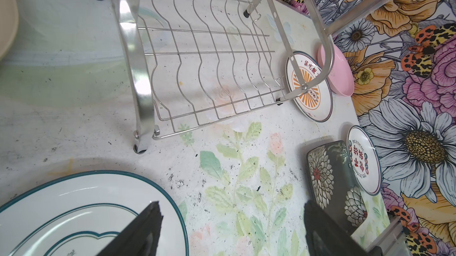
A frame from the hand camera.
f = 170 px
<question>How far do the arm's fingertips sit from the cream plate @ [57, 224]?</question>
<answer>It measures 8.2 in.</answer>
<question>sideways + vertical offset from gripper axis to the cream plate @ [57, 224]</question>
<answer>You'd move 7.1 in to the left and 3.4 in down.</answer>
